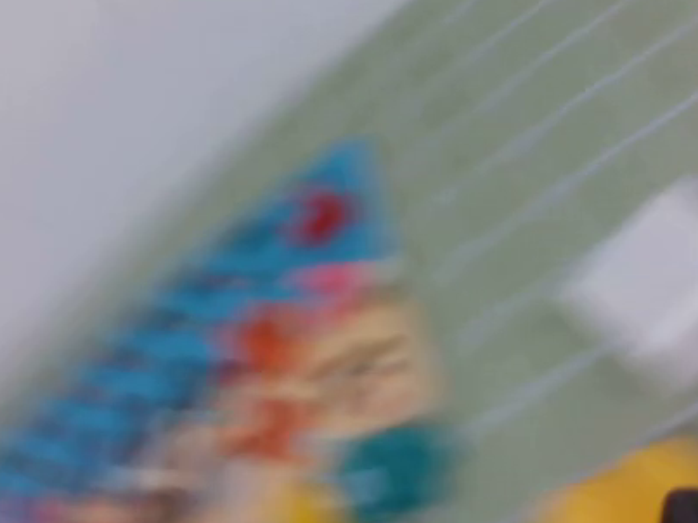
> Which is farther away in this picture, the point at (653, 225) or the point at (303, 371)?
the point at (303, 371)
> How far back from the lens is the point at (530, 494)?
0.361 m
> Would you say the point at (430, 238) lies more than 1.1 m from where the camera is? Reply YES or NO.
NO
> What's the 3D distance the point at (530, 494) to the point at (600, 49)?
0.204 m
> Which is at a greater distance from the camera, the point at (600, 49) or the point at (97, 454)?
the point at (97, 454)
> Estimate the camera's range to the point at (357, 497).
0.412 m
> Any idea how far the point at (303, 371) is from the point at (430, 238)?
0.083 m
